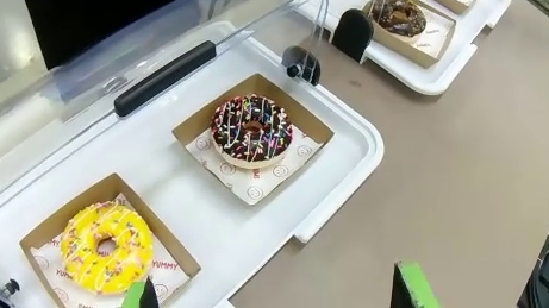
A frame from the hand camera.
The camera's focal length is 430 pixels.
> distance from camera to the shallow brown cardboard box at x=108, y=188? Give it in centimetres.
44.0 cm
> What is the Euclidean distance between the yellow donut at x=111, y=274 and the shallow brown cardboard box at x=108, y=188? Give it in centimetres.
9.9 cm
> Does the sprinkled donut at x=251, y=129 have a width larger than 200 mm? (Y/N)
N
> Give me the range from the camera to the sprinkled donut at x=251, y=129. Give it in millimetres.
489 mm
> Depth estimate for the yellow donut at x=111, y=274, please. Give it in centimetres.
38.1 cm
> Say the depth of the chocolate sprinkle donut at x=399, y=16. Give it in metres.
0.654 m
